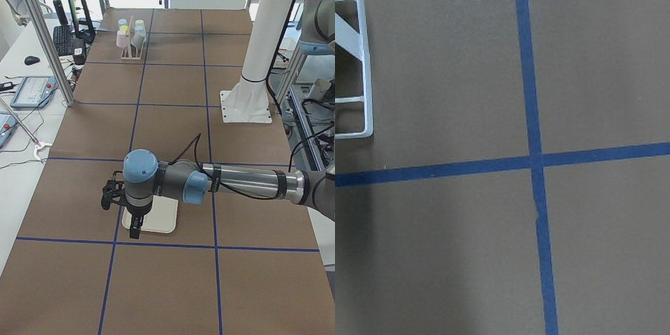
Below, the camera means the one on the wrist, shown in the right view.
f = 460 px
The camera sees the point at [642, 56] at a depth of 36 cm.
The camera sees the point at [516, 56] at a depth of 36 cm.
The camera sees the point at [505, 310] at a depth of 35 cm.
